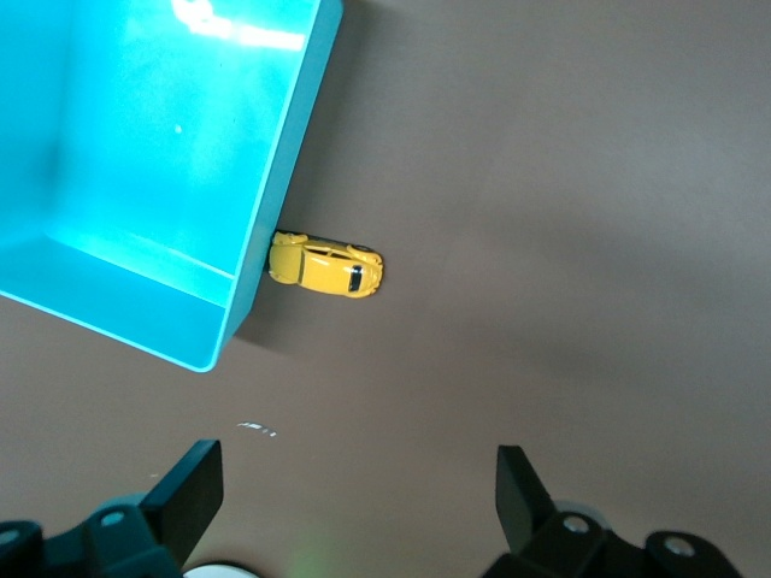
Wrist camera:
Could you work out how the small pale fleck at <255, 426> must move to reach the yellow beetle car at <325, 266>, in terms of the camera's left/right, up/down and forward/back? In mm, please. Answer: 93 mm right; 173 mm up; 106 mm back
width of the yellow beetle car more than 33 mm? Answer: yep
